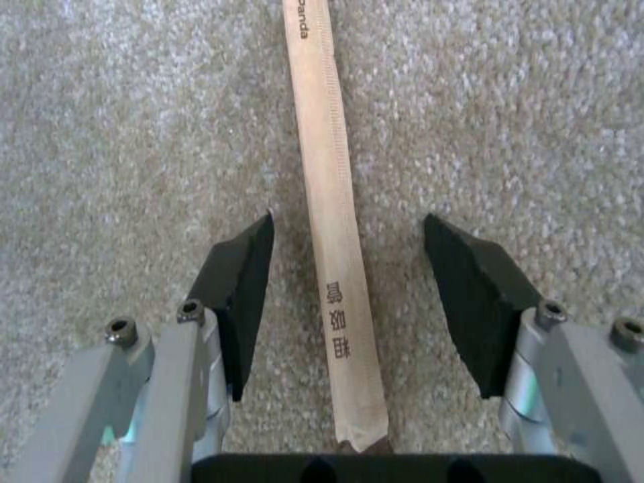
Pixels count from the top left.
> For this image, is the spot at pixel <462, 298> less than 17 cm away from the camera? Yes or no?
yes
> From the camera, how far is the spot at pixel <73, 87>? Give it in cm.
It's about 16 cm away.
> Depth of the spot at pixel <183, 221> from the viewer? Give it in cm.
Estimated at 14 cm.
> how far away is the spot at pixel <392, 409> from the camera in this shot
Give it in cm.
Around 13 cm.
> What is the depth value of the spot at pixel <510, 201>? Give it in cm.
Roughly 12 cm.
